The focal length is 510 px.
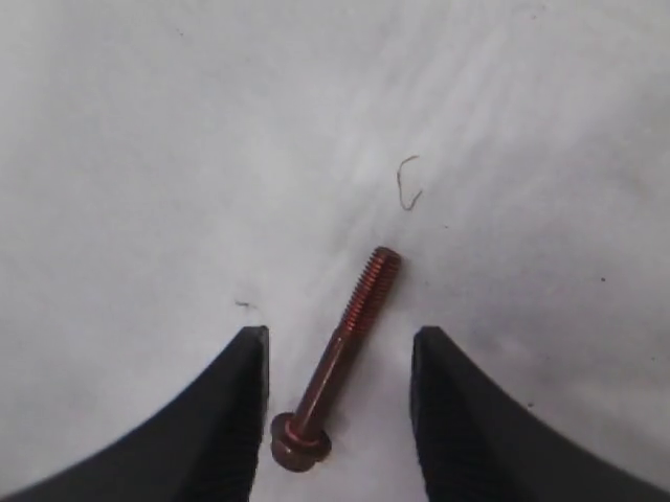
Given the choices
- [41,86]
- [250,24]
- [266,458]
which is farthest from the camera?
[41,86]

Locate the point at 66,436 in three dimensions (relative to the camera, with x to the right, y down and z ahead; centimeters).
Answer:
(-10.8, 8.3, 20.7)

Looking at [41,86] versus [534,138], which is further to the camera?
[41,86]

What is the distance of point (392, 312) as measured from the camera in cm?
15.8

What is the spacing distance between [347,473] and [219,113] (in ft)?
0.411

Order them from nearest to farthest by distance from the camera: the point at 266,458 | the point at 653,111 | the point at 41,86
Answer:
the point at 266,458, the point at 653,111, the point at 41,86

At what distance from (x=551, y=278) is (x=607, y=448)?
5.1cm

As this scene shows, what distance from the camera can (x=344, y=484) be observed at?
17.3cm

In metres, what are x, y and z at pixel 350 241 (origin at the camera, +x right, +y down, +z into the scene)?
(0.004, 0.004, 0.158)

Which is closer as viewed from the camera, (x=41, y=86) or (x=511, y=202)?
(x=511, y=202)

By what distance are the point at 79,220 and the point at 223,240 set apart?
0.191 feet

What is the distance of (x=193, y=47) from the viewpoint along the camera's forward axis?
0.535 ft

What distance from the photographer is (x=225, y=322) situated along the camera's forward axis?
0.177 metres

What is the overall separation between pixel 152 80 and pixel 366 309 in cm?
10.2

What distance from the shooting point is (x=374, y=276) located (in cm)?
14.8

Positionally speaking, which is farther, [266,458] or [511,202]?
[511,202]

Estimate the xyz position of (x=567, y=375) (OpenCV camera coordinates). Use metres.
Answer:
(0.065, 0.042, 0.146)

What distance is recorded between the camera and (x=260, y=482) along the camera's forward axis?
87 mm

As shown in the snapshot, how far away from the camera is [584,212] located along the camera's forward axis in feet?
0.453

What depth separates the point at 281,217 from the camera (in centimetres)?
16.4

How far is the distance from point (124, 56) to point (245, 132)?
5.0 centimetres

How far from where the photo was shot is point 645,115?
130 millimetres

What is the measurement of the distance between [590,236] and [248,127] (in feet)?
0.342
